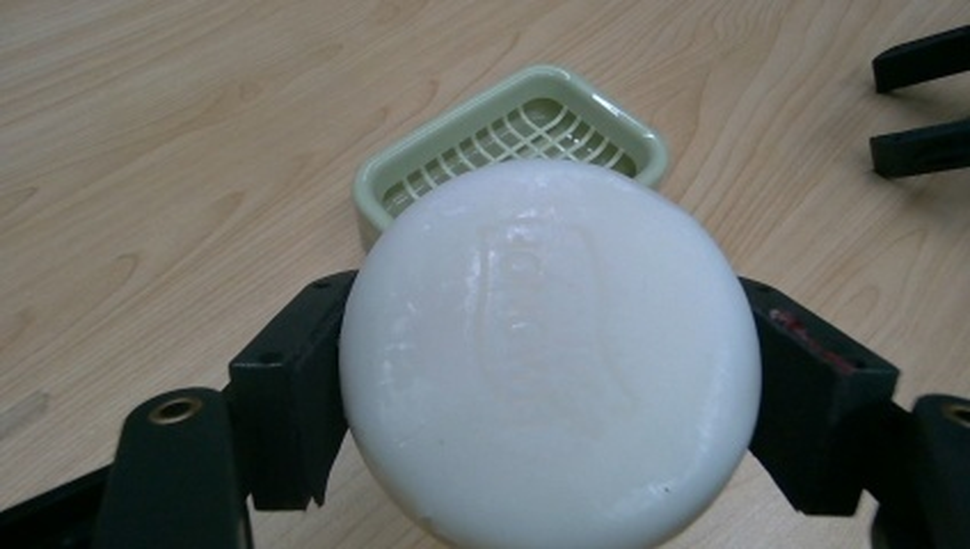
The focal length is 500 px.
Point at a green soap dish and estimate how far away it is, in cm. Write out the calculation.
Position in the image: (543, 117)
Opposite edges: (358, 177), (633, 117)
Apparent size = sqrt((633 - 358)**2 + (177 - 117)**2) = 281 px
Real size ~ 12.2 cm
Depth = focal length * real size / apparent size = 500 * 12.2 / 281 = 21.7 cm
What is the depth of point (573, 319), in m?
0.071
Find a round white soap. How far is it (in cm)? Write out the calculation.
Position in the image: (550, 367)
Opposite edges: (342, 354), (758, 354)
Apparent size = 758 - 342 = 416 px
Real size ~ 6.2 cm
Depth = focal length * real size / apparent size = 500 * 6.2 / 416 = 7.5 cm
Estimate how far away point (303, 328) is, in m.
0.075
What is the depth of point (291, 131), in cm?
24.8
